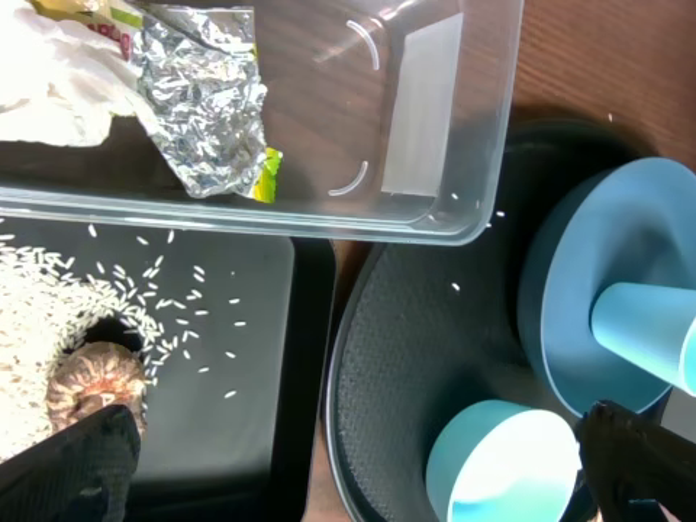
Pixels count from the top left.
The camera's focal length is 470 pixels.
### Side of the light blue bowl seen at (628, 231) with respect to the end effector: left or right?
right

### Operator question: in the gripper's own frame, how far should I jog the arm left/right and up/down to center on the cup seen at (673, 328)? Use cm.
right by 21.9; down by 11.3

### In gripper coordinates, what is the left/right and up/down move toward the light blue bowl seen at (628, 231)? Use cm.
right by 22.7; down by 7.9

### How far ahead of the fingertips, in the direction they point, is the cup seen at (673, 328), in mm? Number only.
202

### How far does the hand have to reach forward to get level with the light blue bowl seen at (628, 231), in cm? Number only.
29.7

